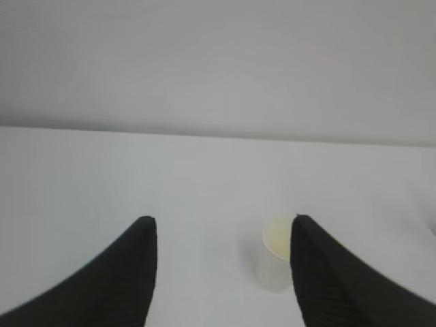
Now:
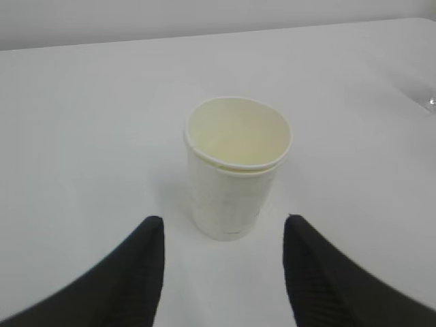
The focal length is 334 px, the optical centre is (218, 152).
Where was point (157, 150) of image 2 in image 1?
[245, 224]
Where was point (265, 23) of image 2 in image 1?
[340, 137]
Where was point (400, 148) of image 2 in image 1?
[403, 264]
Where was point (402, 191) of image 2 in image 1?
hidden
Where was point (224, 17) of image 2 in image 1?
[310, 130]
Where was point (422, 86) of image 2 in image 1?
out of view
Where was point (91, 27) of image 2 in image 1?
[221, 126]
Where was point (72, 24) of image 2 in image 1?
[211, 123]
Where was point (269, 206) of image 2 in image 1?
hidden
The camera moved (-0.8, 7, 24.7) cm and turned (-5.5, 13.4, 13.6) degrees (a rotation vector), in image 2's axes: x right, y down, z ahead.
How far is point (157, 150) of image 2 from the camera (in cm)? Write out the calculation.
Same point in image 1: (245, 224)
Lens distortion: small
Corrected for the turn = (245, 224) rotated by (5.5, -13.4, -13.6) degrees = (180, 192)
Disparity in y = 192 - 150 = 42 px
Pixels from centre = 192 - 152 = 40 px
Depth = (focal length * move down - pixels from centre * move ahead) / disparity = (334 * 7 - 40 * 24.7) / 42 = (2338 - 988) / 42 = 1350 / 42 = 32.1 cm
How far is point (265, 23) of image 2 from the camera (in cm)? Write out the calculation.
Same point in image 1: (340, 137)
Lens distortion: small
Corrected for the turn = (340, 137) rotated by (5.5, -13.4, -13.6) degrees = (248, 88)
Disparity in y = 88 - 23 = 65 px
Pixels from centre = 88 - 152 = -64 px
Depth = (focal length * move down - pixels from centre * move ahead) / disparity = (334 * 7 - (-64) * 24.7) / 65 = (2338 - (-1580.8)) / 65 = 3918.8 / 65 = 60.3 cm
